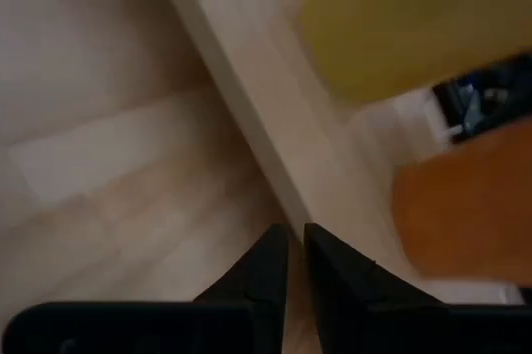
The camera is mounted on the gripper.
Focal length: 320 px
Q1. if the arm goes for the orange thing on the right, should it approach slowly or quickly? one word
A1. Slowly

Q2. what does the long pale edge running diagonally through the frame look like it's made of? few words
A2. Light wood, it seems

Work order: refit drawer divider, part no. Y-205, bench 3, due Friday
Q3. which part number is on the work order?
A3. The part number is Y-205.

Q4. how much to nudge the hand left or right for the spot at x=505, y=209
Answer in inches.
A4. 3.7 inches to the right

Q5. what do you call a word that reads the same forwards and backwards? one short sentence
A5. It's called a palindrome.

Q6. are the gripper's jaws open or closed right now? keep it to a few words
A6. Closed, or nearly so

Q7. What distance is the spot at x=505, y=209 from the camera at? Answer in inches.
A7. 5.6 inches

